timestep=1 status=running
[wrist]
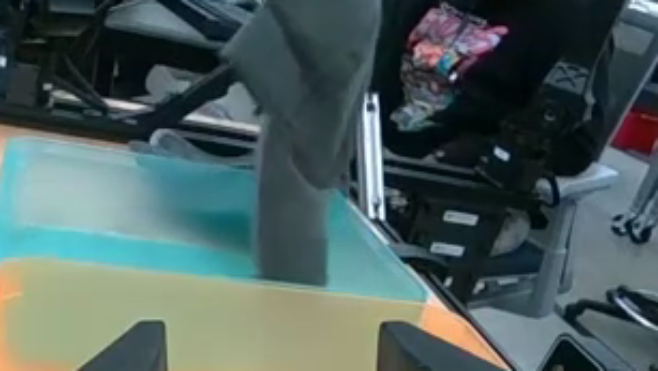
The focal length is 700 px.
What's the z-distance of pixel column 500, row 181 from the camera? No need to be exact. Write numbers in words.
nine hundred thirty-eight millimetres

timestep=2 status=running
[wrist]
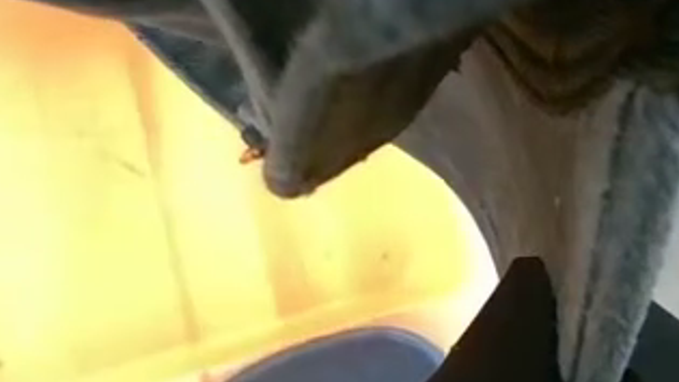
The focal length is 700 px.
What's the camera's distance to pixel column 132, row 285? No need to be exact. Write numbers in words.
four hundred seven millimetres

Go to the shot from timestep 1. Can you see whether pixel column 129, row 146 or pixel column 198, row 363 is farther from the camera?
pixel column 129, row 146

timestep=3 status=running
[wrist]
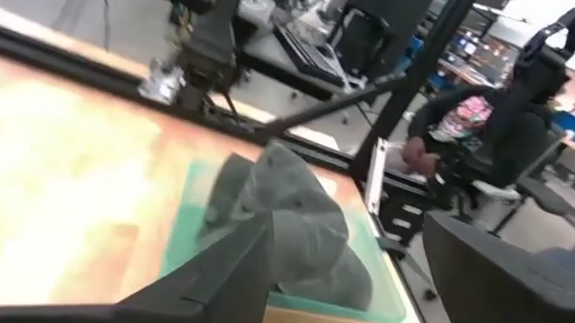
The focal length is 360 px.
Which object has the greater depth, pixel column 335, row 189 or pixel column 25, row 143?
pixel column 335, row 189

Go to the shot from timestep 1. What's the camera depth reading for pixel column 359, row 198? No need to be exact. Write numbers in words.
seven hundred seventy-five millimetres

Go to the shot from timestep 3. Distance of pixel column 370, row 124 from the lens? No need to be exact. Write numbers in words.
seven hundred thirty-four millimetres

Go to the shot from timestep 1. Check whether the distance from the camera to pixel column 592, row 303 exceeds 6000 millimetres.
no

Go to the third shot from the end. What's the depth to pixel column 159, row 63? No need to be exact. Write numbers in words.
one thousand one hundred thirty-one millimetres

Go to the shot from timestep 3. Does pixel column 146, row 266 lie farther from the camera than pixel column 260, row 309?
yes

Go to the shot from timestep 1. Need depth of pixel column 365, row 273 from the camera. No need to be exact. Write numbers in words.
four hundred forty-nine millimetres

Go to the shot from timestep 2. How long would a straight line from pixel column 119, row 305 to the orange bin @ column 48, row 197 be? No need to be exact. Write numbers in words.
sixty-seven millimetres

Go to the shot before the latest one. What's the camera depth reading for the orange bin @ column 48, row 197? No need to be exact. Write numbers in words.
four hundred one millimetres

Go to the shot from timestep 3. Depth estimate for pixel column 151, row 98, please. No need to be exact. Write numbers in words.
six hundred thirty-three millimetres

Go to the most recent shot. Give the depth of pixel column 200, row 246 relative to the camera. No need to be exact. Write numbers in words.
three hundred seventy-one millimetres

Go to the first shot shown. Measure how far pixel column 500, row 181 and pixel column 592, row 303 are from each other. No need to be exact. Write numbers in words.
two thousand four hundred ninety-four millimetres

